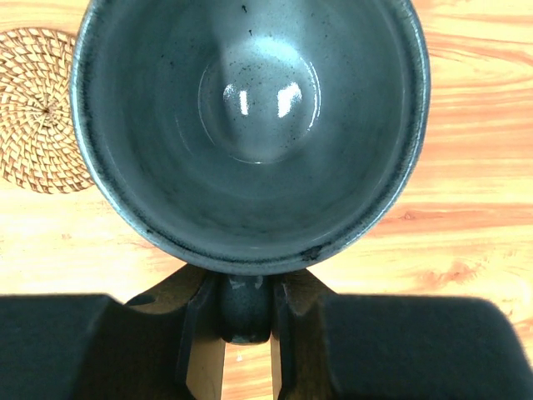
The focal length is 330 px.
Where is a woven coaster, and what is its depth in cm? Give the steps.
Position in the image: (37, 108)
Edge pixels: (46, 29), (46, 192)
Size in the image = 192 − 29 = 163 px
Real size ≈ 10.6 cm
Depth = focal length × real size ÷ size in the image = 330 × 10.6 ÷ 163 = 21.5 cm
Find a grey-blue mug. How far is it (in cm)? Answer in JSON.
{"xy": [250, 125], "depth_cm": 11.9}
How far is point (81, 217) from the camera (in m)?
0.231
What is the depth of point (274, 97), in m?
0.117
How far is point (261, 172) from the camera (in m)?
0.117
